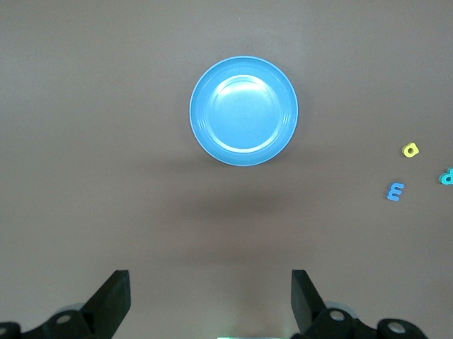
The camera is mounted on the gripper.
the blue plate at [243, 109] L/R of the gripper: Right.
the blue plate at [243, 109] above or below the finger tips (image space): Above.
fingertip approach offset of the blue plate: 36 centimeters.
